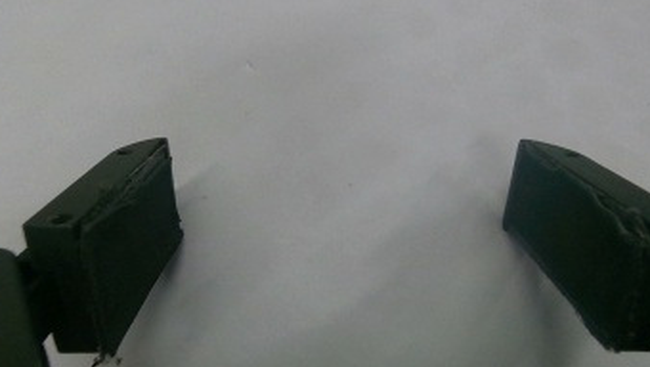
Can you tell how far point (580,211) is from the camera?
2.8 in
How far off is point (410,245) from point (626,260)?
1.8 in
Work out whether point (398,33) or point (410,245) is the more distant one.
point (398,33)
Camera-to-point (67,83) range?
4.6 in
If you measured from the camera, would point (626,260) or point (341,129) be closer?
point (626,260)
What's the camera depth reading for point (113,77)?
4.6 in
